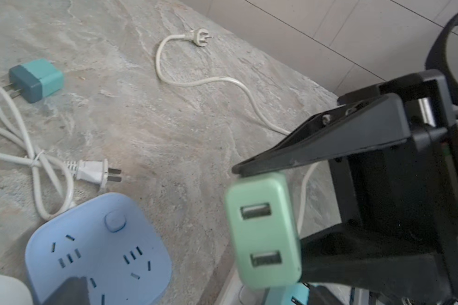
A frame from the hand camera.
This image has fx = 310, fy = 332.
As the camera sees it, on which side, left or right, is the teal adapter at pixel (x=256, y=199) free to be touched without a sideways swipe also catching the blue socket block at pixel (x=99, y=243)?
Right.

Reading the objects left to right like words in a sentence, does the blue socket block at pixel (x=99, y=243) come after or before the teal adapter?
Before.

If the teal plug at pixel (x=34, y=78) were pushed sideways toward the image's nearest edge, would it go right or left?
Left.

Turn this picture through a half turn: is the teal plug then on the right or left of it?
Right.

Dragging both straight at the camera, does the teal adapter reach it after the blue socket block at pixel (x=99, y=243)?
No.

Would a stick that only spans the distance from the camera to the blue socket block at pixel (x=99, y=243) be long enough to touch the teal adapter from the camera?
Yes.

